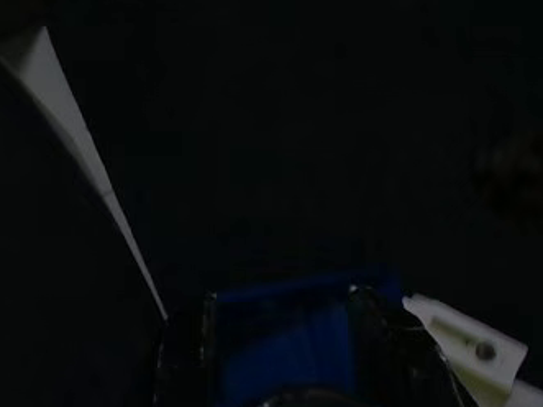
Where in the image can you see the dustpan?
(296,343)

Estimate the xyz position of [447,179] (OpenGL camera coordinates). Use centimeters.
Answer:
(21.7, 2.9, -84.6)

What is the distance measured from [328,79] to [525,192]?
0.933 feet

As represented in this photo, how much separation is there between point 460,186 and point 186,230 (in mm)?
345

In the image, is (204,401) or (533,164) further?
(533,164)

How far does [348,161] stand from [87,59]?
1.281 feet

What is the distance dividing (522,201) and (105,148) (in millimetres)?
531

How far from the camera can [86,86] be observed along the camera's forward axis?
92.0 centimetres

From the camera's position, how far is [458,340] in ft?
2.56

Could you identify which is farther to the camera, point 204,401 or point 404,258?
point 404,258

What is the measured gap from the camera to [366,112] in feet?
2.89

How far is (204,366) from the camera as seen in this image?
8.6cm

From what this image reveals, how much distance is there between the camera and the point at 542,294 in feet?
2.62

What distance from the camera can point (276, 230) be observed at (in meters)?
0.84

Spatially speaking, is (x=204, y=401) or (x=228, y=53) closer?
(x=204, y=401)

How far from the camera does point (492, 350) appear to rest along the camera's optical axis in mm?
777

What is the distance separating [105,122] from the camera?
0.90 metres

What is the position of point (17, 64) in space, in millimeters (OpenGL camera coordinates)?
(-361, 197, -937)
